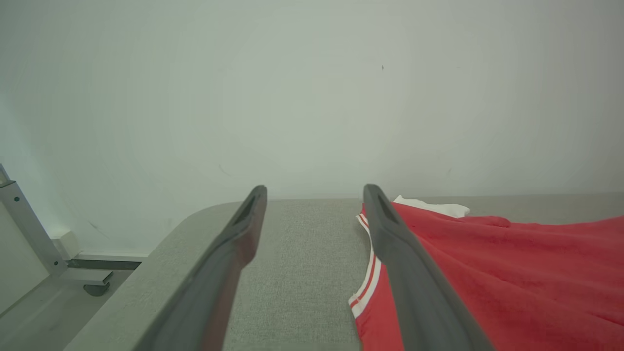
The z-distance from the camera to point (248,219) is 8.8cm.
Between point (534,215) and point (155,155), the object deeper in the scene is point (155,155).
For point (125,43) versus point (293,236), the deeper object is point (125,43).
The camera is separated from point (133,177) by 64.9cm.
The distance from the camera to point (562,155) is 57.1cm.
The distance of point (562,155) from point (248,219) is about 82.3cm.
